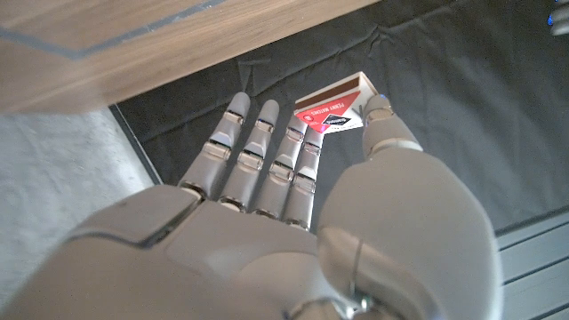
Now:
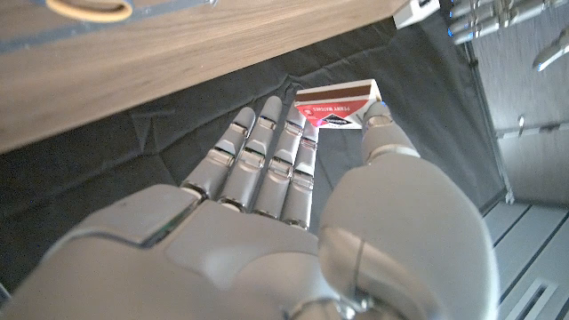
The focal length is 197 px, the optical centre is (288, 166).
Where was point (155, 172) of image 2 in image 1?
[251, 112]
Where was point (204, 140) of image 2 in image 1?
[291, 88]
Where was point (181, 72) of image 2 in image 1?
[285, 23]
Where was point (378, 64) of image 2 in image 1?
[490, 12]
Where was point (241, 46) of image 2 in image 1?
out of view
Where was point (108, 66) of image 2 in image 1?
[243, 19]
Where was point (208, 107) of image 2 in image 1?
[298, 57]
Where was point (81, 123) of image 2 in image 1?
[206, 66]
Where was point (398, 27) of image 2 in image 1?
out of view
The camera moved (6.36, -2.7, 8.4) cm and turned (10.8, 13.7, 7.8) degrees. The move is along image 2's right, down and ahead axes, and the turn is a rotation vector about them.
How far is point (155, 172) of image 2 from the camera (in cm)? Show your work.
Match in image 1: (251, 112)
Lens distortion: small
With the camera's turn undone = (251, 112) rotated by (-10.8, -13.7, -7.8) degrees = (196, 157)
Disparity in x = 196 − 155 = 41 px
Pixels from centre = 196 − 288 = -92 px
Depth = (focal length × move right − pixels from centre × move ahead) / disparity = (197 × 6.36 − (-92) × 8.4) / 41 = (1252.92 − (-772.8)) / 41 = 2025.72 / 41 = 49.4 cm
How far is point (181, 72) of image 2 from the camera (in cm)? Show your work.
Match in image 1: (285, 23)
Lens distortion: small, but non-square pixels can throw off triangulation
Depth by eye ≈ 40.9 cm
